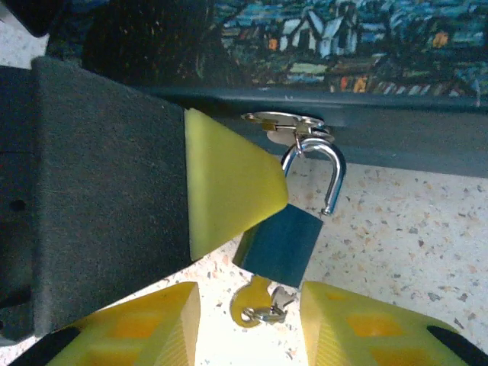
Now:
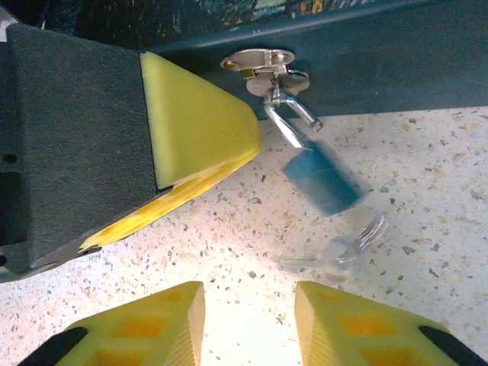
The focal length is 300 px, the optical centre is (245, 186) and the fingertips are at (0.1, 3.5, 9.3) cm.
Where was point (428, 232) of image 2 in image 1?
[456, 280]
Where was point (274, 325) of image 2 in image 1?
[283, 358]
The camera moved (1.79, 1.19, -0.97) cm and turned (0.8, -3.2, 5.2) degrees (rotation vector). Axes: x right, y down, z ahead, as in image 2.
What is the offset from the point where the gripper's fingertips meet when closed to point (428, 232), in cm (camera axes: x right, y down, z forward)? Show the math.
In image 1: (456, 280)
Lens distortion: small
Corrected for the turn = (456, 280) rotated by (-0.8, 3.2, -5.2) degrees = (491, 268)
Shift in x = 491 - 428 = 63 px
Pixels from centre = 491 - 245 = 246 px
Depth = (focal length * move right - pixels from centre * move ahead) / shift = (300 * 1.79 - 246 * (-0.97)) / 63 = (537 - (-238.62)) / 63 = 775.62 / 63 = 12.3 cm
Right of the camera = (x - centre x) * depth / focal length = (428 - 245) * 12.3 / 300 = 7.5 cm
Down from the camera = (y - centre y) * depth / focal length = (232 - 186) * 12.3 / 300 = 1.9 cm
From the fingertips = (right, down, depth) - fingertips = (7.5, 1.9, 12.3) - (0.1, 3.5, 9.3) = (7.4, -1.6, 3.0) cm
Is that point where the fingertips would close? no
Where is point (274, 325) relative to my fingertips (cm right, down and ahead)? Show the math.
In image 1: (283, 358)
Lens distortion: small
Corrected for the turn = (283, 358) rotated by (-0.8, 3.2, -5.2) degrees = (317, 360)
Shift in x = 317 - 274 = 43 px
Pixels from centre = 317 - 245 = 72 px
Depth = (focal length * move right - pixels from centre * move ahead) / shift = (300 * 1.79 - 72 * (-0.97)) / 43 = (537 - (-69.84)) / 43 = 606.84 / 43 = 14.1 cm
Right of the camera = (x - centre x) * depth / focal length = (274 - 245) * 14.1 / 300 = 1.4 cm
Down from the camera = (y - centre y) * depth / focal length = (325 - 186) * 14.1 / 300 = 6.5 cm
From the fingertips = (right, down, depth) - fingertips = (1.4, 6.5, 14.1) - (0.1, 3.5, 9.3) = (1.3, 3.0, 4.8) cm
Is that point where the fingertips would close? no
